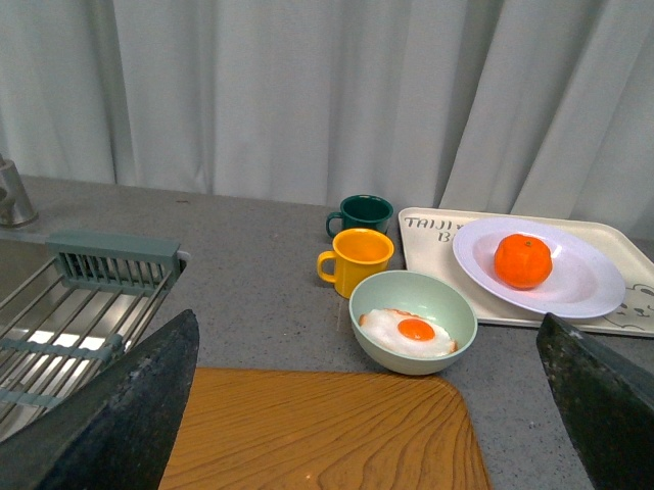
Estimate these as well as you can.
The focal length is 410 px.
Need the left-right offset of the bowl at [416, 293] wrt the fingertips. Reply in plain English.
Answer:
To line the gripper up with the bowl, it needs to move 9.6 centimeters to the right.
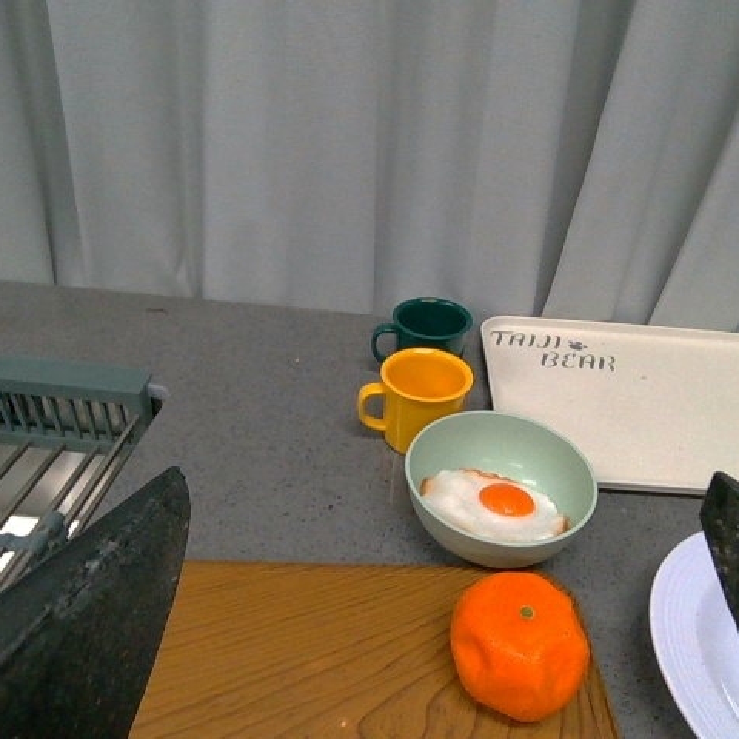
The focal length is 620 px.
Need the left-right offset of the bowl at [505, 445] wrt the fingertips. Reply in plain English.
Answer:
To line the gripper up with the bowl, it needs to move 8.5 centimeters to the right.
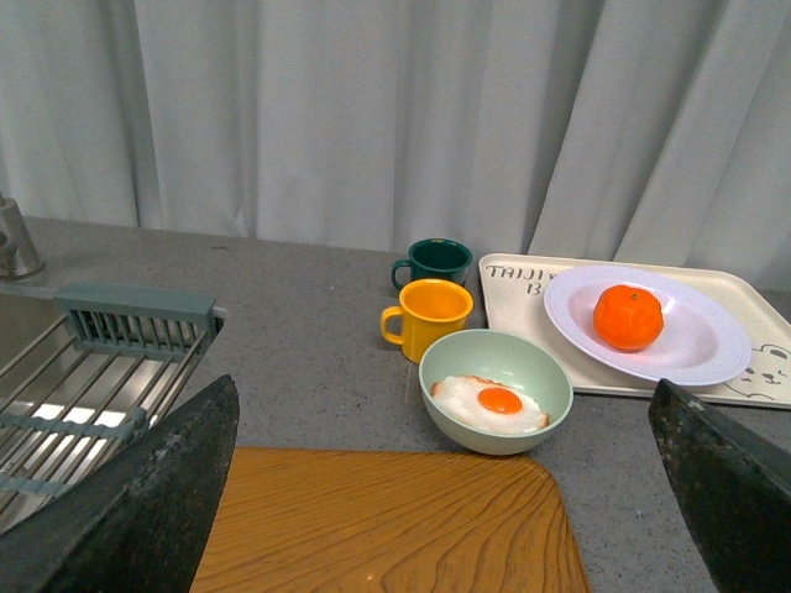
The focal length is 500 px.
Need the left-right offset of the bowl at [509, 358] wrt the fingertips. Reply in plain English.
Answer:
To line the gripper up with the bowl, it needs to move 10.2 centimeters to the right.
